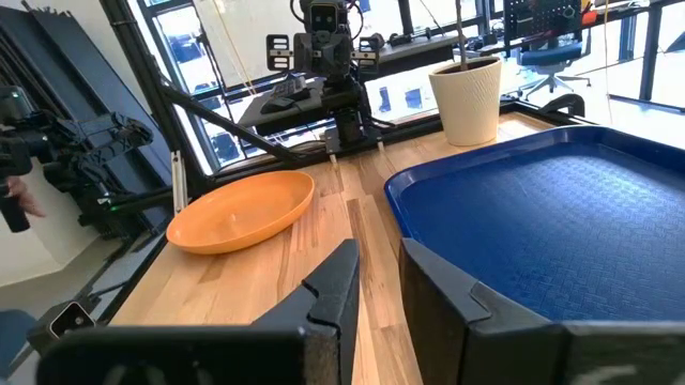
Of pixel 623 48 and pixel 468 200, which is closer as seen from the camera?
pixel 468 200

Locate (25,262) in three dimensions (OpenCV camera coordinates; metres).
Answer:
(-2.337, 0.496, 2.479)

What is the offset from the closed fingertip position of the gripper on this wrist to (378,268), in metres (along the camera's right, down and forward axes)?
(0.022, 0.067, 0.286)

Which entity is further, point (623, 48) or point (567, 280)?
point (623, 48)

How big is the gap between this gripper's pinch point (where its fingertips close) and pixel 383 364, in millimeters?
212

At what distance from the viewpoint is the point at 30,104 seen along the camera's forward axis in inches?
20.51

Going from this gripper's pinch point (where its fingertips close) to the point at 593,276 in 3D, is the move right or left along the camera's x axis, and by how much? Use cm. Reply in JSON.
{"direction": "right", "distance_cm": 20.9}

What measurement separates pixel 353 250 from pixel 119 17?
2.483 ft

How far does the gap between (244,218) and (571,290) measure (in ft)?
1.590

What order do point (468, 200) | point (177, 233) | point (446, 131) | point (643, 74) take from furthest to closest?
point (643, 74), point (446, 131), point (177, 233), point (468, 200)

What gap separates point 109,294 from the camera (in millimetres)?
499

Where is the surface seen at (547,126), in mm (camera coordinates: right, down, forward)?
(372, -126, 650)

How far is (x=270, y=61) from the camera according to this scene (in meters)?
0.575

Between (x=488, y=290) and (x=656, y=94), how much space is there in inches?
144.92

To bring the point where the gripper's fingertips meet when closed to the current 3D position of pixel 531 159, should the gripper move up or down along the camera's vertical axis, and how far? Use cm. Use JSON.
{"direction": "up", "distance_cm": 7.1}

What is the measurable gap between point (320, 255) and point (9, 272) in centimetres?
321.4

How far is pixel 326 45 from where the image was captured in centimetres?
54.5

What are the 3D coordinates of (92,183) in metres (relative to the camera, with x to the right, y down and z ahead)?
(-0.519, -0.021, 0.694)

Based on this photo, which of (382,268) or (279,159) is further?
(279,159)

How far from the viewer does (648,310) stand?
10.53 inches

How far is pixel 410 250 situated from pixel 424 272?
0.014 meters

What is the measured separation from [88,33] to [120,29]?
2933 millimetres

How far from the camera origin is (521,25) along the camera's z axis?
2160 millimetres

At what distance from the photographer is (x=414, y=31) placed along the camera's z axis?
1.527m

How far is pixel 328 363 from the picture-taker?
4.5cm

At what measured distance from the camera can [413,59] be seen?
1.129 metres

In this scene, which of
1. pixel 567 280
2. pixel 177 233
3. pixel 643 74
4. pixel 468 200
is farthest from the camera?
pixel 643 74
